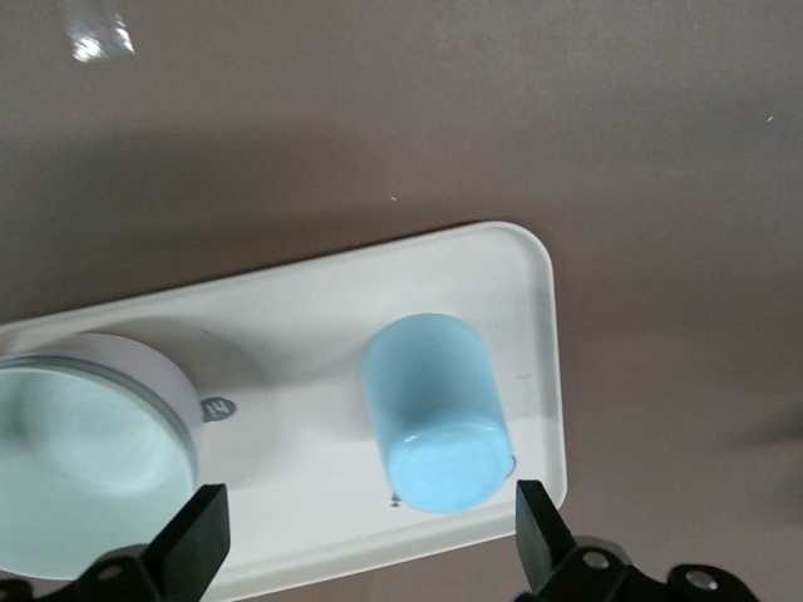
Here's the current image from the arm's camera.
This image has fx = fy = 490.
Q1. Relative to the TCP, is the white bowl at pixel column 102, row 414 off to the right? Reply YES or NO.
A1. NO.

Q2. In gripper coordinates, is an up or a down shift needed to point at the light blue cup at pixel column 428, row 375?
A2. up

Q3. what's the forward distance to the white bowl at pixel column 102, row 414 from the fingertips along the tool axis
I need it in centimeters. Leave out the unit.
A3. 8.8

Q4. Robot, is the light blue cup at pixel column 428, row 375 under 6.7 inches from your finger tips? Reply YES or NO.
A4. YES.

